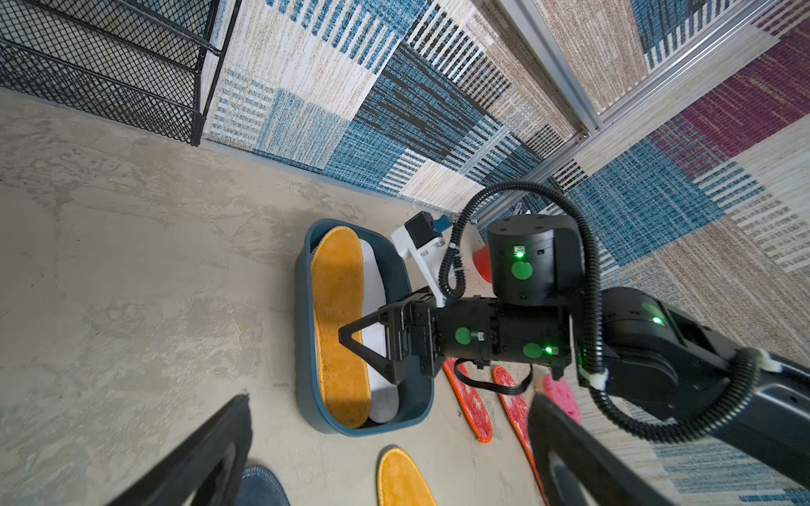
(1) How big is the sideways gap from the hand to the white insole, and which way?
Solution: 1.0 centimeters to the left
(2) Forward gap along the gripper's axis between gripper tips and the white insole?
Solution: 18.5 centimeters
